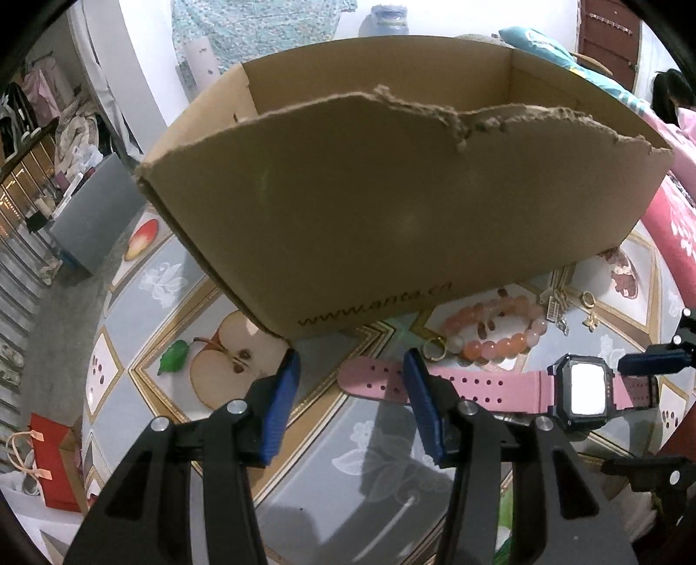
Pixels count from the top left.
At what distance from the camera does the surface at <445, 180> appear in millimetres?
Approximately 65 mm.
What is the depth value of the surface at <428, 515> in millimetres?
Approximately 86 mm.
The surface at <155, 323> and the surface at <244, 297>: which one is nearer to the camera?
The surface at <244, 297>.
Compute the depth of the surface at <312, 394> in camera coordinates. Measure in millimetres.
Approximately 123 mm.
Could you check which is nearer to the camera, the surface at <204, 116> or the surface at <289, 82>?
The surface at <204, 116>.
